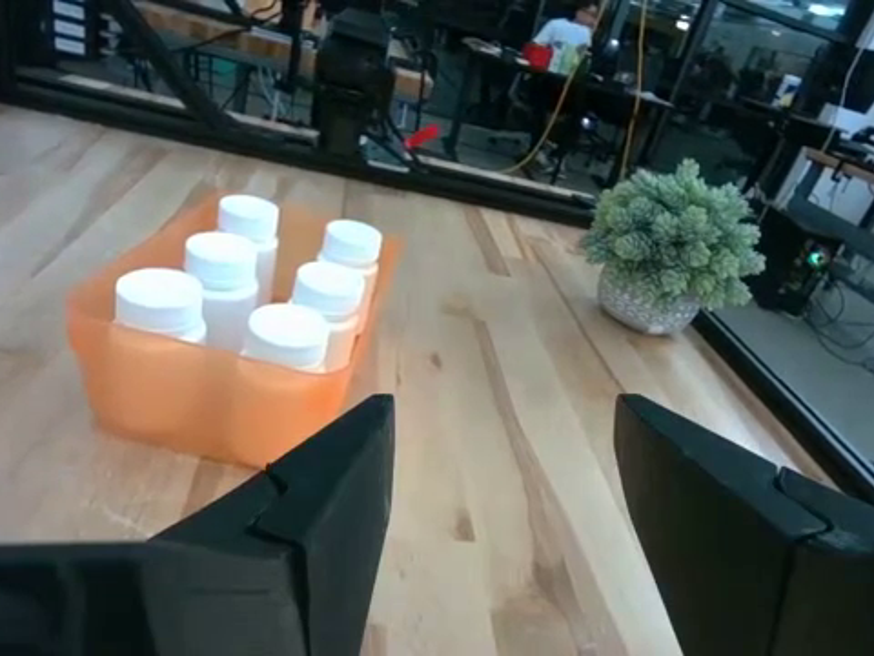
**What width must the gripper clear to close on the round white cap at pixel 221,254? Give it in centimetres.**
~3.4 centimeters

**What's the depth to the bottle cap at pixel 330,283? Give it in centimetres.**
~31.1 centimeters

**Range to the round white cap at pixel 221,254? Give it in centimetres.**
~31.0 centimeters

